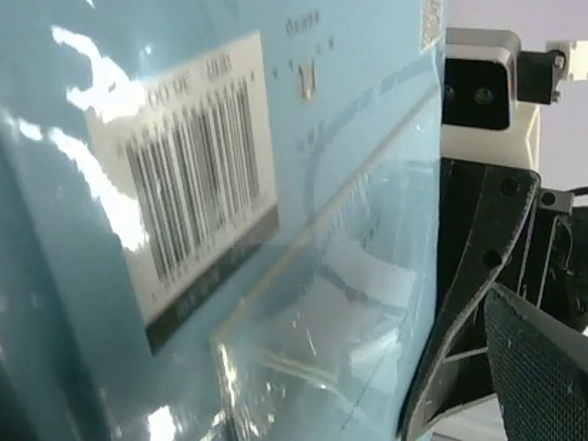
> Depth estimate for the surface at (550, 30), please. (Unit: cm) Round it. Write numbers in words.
Seventy-one centimetres.
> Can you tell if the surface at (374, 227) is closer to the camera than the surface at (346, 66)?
No.
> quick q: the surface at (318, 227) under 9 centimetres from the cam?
No.
